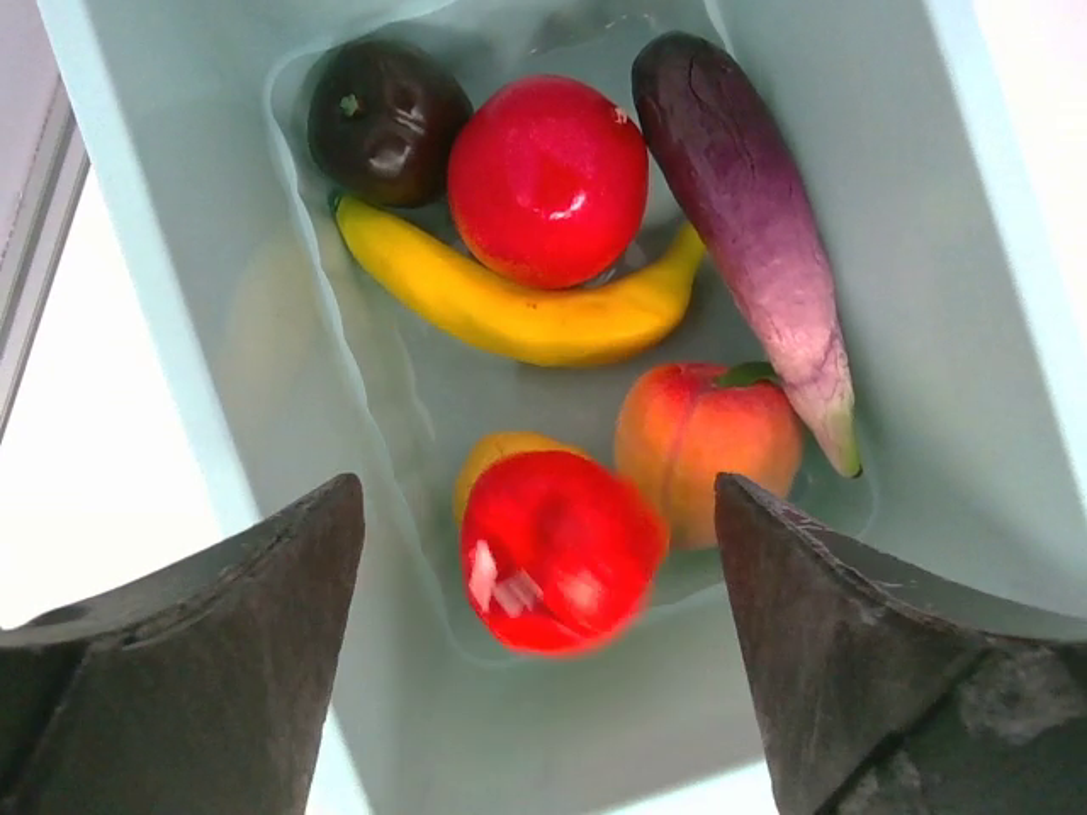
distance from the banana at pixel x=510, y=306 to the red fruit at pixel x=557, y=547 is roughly 11 cm
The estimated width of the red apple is 7 cm.
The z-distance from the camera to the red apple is 24 cm.
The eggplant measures 4 cm across.
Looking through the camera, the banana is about 27 cm away.
